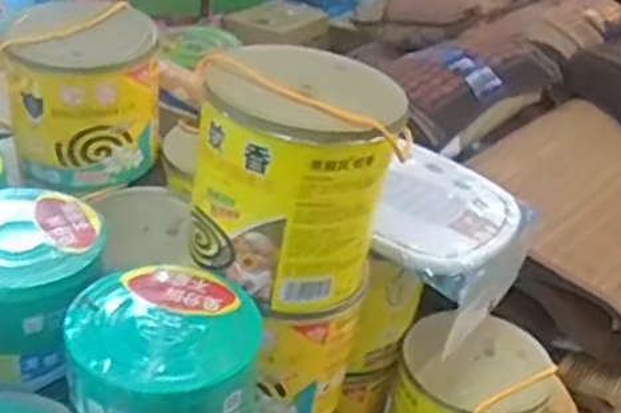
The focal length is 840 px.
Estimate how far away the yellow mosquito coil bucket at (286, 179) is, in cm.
64.3
